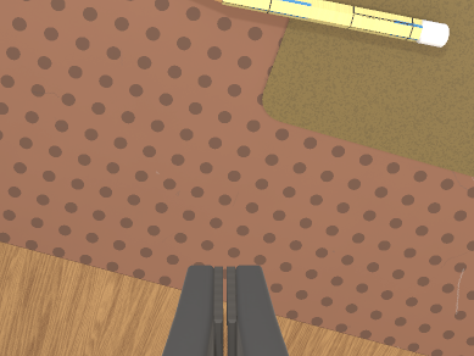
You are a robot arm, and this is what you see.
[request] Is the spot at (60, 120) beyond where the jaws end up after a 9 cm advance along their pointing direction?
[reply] Yes
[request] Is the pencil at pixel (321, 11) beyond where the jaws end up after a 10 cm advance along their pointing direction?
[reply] Yes
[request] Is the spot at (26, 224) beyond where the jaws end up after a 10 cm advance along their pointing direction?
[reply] Yes
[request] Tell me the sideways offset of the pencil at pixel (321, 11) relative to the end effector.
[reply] 4.4 cm to the right
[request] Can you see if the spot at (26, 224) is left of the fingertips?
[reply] Yes
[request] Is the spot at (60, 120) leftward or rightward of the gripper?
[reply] Left
